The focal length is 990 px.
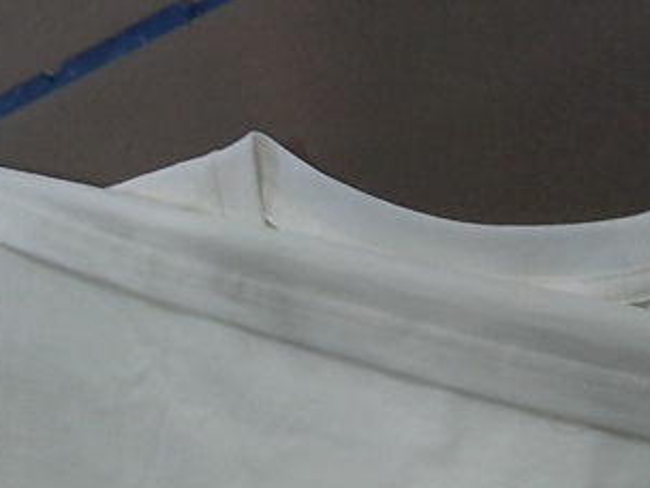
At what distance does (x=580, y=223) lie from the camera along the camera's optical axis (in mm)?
330

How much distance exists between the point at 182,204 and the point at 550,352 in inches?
6.16

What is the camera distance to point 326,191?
1.220ft

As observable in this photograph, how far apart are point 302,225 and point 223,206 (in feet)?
0.114

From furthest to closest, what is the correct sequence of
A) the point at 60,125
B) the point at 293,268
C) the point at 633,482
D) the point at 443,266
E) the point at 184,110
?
the point at 60,125 → the point at 184,110 → the point at 293,268 → the point at 443,266 → the point at 633,482

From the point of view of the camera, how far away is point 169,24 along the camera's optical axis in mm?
407

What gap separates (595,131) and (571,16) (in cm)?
4.0

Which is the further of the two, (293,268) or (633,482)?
(293,268)

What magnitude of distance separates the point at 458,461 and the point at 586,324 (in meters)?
0.067

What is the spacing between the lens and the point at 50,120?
43.5 centimetres

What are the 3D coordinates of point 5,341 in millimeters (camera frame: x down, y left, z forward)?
(42, 138, 435)

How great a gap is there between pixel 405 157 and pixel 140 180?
0.374 ft

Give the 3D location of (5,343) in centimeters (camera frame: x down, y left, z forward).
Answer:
(4.3, 13.8, 43.5)

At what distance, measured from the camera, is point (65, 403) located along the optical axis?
16.58 inches

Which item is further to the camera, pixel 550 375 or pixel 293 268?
pixel 293 268

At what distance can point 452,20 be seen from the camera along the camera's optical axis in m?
0.353

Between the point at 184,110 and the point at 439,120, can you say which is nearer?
the point at 439,120

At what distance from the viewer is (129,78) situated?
16.40 inches

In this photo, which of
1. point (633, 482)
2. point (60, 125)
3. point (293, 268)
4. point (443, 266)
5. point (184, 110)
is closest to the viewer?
point (633, 482)

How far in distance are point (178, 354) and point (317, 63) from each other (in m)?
0.127

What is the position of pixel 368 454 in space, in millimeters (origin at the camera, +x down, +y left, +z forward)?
(78, -16, 361)

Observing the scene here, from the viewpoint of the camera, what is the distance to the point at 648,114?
322mm

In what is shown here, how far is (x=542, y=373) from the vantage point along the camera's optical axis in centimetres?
33.2
